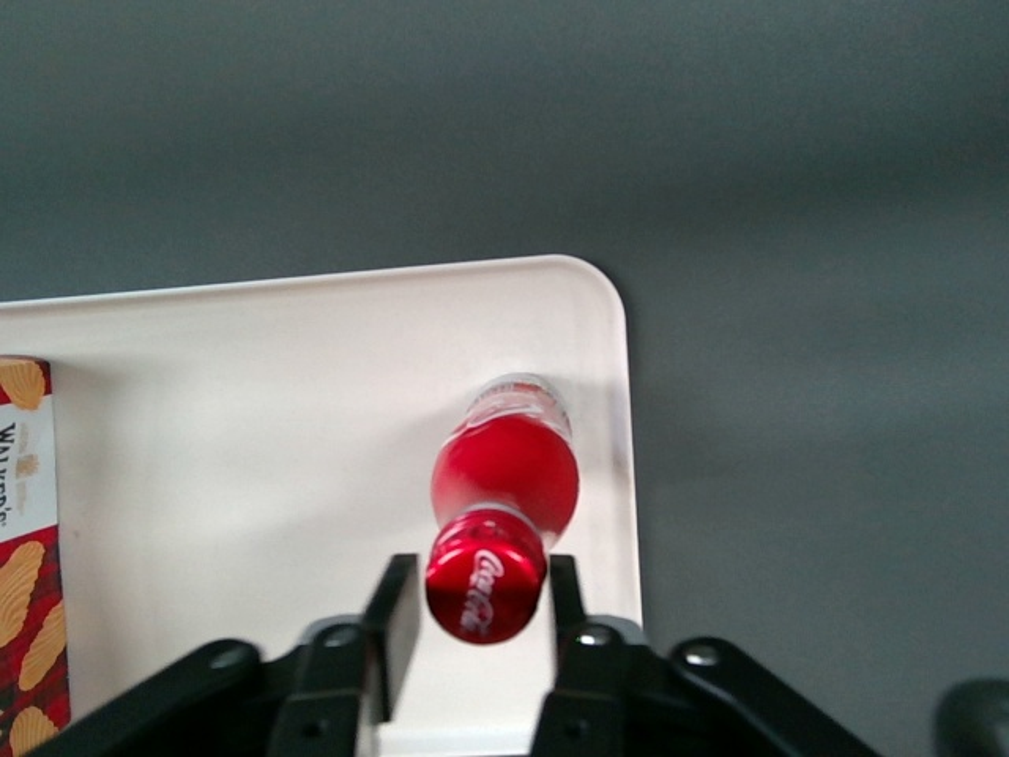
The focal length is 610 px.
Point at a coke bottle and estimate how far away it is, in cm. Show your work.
Location: (506, 469)
Endpoints: (434, 504), (573, 512)
Span in the image = √((573 − 434)² + (512 − 504)²) = 139 px
Real span ≈ 4.7 cm
Depth = focal length × real span / span in the image = 610 × 4.7 / 139 = 20.6 cm
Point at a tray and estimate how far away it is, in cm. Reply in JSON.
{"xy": [249, 429], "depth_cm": 32.1}
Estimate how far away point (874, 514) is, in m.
0.318
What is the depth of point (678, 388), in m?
0.313
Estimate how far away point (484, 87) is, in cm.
29.8
